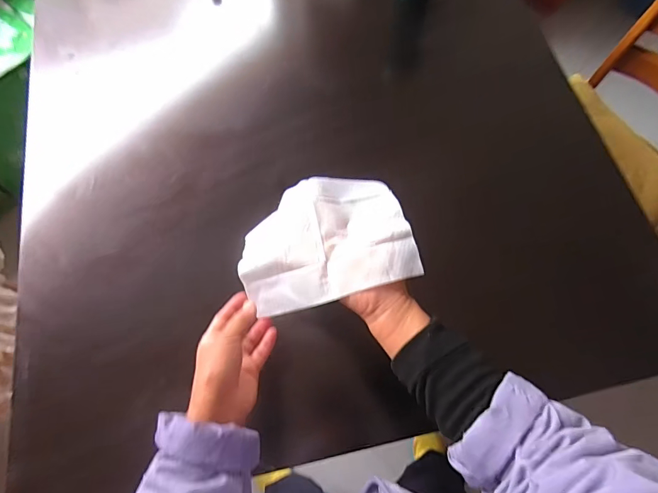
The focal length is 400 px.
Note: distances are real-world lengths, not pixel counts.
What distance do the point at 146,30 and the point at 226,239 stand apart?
54.9cm

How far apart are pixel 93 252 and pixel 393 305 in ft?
1.549

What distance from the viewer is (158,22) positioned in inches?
34.18

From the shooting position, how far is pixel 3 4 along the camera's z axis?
1.322 metres

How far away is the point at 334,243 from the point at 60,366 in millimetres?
407

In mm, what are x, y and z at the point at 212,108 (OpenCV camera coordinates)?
(-207, -246, 713)

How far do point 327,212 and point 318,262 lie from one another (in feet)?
0.201

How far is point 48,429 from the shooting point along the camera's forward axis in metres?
0.491

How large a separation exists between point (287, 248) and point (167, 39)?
2.313ft

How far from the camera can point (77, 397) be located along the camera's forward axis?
0.512 m

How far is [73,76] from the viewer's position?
75.1cm

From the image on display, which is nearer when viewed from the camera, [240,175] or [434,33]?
[240,175]

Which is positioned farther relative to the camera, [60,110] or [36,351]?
[60,110]

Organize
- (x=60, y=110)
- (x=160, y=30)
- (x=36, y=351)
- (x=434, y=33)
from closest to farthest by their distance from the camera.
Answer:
(x=36, y=351), (x=60, y=110), (x=160, y=30), (x=434, y=33)

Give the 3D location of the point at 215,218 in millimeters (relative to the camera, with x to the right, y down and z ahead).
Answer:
(-181, -45, 639)

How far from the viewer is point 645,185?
0.964 m

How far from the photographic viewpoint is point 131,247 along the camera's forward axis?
0.618 m

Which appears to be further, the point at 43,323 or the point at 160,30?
the point at 160,30

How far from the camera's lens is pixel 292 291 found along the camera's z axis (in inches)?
16.68

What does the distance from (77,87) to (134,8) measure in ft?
0.758

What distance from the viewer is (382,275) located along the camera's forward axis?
40.4 cm

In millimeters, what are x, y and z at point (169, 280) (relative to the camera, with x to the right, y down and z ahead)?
(-241, 52, 605)

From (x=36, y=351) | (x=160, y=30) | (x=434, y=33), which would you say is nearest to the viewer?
(x=36, y=351)
